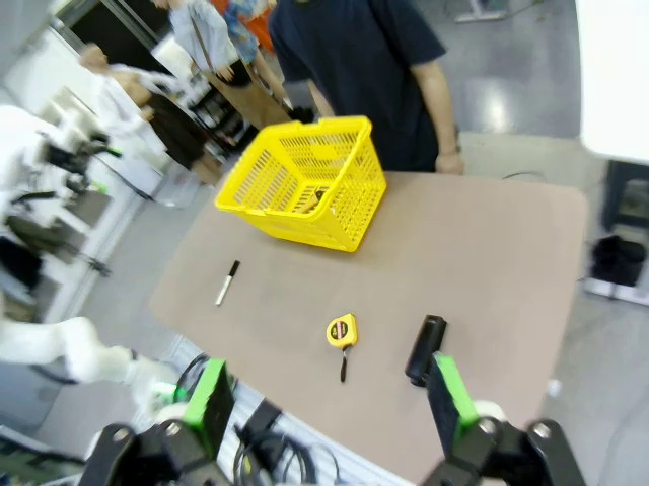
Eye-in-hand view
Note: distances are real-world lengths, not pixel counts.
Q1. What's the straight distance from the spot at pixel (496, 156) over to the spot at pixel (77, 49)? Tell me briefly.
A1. Just about 3.91 meters.

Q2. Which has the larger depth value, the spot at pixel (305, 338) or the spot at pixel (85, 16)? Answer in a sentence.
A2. The spot at pixel (85, 16) sits farther back.

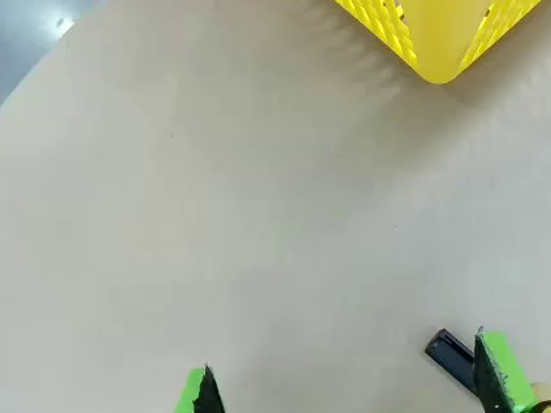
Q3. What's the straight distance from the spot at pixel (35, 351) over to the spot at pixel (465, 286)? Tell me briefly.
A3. Just about 0.29 meters.

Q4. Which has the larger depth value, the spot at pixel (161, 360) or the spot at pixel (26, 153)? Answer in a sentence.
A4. The spot at pixel (26, 153) sits farther back.

